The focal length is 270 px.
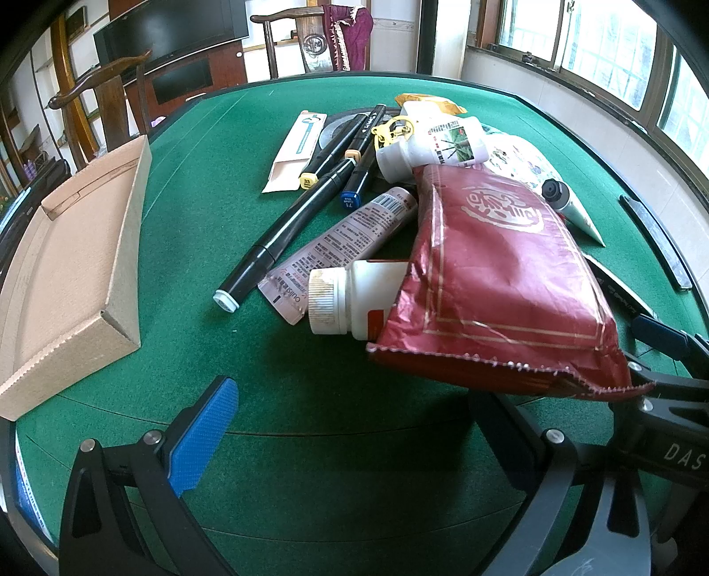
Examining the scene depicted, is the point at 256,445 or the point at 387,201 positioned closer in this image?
the point at 256,445

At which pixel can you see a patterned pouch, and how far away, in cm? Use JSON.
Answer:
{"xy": [517, 159], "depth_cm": 17.2}

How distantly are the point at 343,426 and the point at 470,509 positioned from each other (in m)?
0.068

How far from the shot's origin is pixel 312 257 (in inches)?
5.65

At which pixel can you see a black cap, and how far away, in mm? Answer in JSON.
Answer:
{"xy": [554, 192], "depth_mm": 136}

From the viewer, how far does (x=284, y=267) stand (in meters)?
0.143

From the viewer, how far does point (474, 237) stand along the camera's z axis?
0.255ft

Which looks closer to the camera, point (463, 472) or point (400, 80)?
point (463, 472)

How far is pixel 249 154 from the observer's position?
23.4 cm

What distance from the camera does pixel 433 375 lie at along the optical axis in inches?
2.44

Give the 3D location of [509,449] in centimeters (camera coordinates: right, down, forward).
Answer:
(4.9, 4.8, 6.6)

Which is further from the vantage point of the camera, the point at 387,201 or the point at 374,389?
the point at 387,201

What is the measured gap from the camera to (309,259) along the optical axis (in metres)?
0.143

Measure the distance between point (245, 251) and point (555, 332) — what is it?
0.161 m

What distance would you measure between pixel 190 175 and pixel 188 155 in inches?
2.61

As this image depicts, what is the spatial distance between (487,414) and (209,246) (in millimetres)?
182

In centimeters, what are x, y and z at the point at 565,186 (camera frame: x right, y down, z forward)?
(14.4, -7.6, 13.2)

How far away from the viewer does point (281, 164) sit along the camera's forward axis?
0.186 m

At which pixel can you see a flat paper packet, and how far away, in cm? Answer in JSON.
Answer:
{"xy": [297, 151], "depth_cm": 19.1}

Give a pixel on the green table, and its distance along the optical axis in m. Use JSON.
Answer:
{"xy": [221, 132], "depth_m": 0.283}

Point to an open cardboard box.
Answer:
(66, 275)

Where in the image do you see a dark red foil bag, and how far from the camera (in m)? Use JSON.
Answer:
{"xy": [500, 275], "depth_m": 0.066}

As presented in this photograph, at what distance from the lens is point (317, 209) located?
167 mm
